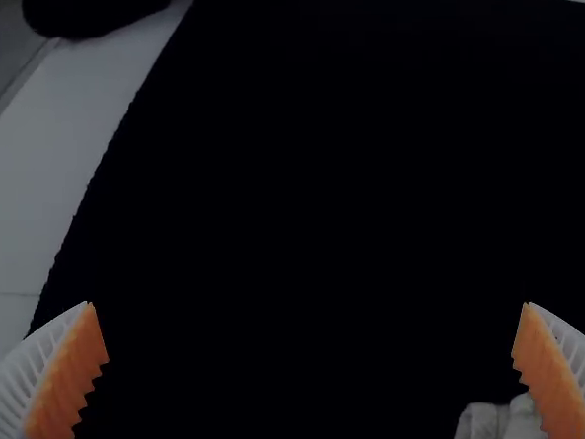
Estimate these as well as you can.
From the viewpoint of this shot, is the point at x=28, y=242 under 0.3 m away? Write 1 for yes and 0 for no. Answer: 0
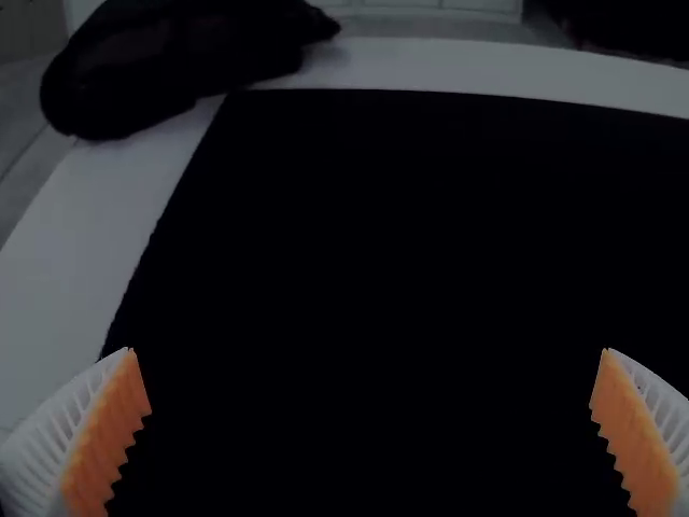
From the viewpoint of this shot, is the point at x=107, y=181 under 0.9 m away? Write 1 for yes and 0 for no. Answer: 1
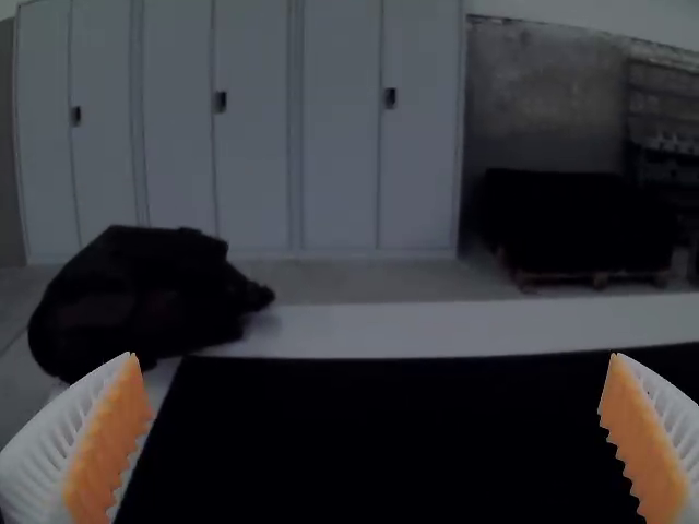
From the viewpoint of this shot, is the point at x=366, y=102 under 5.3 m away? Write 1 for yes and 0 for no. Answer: 1
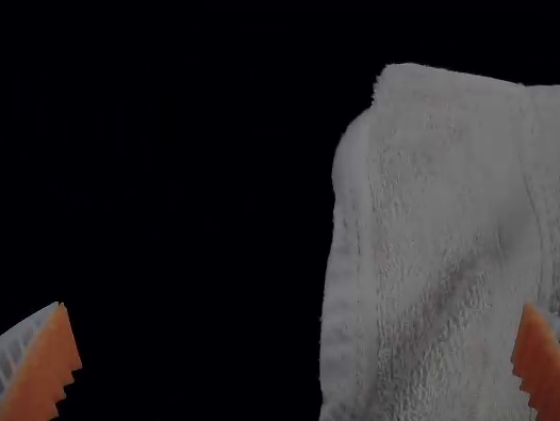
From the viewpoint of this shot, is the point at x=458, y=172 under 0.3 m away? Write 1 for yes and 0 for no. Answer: 1
